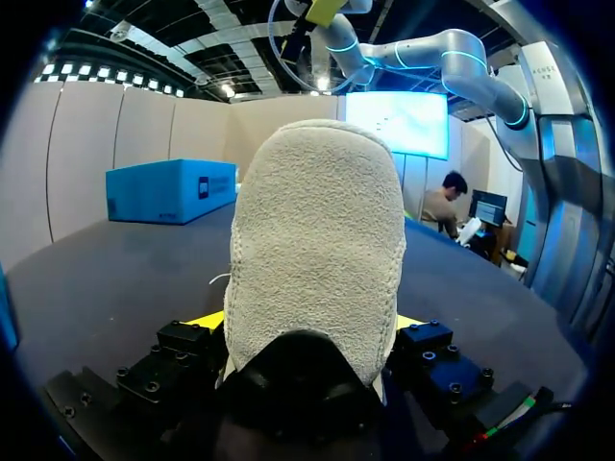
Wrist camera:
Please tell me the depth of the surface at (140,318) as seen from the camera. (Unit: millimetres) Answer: ~116 millimetres.
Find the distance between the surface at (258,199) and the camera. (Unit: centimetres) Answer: ~6.5 centimetres.
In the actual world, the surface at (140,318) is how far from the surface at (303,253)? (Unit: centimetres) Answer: ~15.9 centimetres.
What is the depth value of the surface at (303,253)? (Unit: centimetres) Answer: ~6.1 centimetres.
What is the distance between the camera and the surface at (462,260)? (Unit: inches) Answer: ~11.5 inches.
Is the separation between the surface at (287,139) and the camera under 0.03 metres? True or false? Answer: False.
